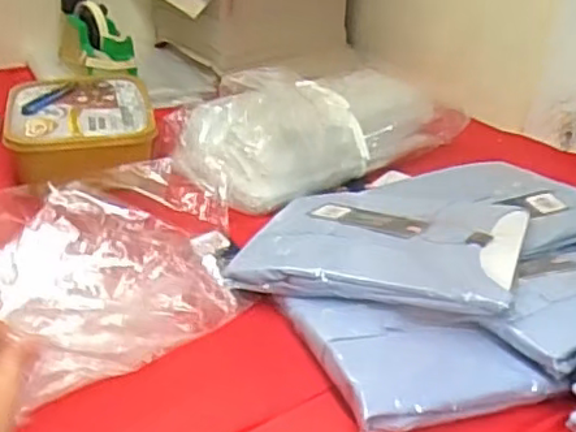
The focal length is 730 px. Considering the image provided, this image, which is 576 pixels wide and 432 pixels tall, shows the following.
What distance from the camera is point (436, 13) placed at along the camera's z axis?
1179mm

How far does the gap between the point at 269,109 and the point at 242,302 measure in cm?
27.5

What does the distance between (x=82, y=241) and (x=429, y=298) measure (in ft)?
1.072

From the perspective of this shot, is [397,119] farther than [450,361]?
Yes

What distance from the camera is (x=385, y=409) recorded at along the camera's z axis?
52.0 centimetres

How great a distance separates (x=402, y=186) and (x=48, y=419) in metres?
0.493

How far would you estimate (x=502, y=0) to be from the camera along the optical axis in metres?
1.078

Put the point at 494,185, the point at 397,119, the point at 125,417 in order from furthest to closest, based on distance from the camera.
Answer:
the point at 397,119 → the point at 494,185 → the point at 125,417

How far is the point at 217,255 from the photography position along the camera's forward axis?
2.359 feet

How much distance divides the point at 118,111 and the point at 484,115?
56.7 centimetres

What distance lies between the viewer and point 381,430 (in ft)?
1.698

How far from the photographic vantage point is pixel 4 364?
420 millimetres

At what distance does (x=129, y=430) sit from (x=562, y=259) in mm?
427

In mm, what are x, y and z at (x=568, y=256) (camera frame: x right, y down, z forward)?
(272, 40, 700)

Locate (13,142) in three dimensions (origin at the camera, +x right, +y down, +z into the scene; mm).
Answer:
(-291, -78, 795)

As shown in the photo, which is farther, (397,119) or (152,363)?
(397,119)

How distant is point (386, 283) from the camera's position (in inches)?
24.29

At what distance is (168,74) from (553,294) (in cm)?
74.6

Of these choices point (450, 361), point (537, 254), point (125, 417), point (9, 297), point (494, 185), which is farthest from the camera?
point (494, 185)

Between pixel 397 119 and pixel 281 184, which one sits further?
pixel 397 119

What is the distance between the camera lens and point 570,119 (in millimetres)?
988

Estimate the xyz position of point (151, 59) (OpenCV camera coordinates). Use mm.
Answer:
(-228, -262, 1240)

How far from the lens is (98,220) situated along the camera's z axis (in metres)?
0.713
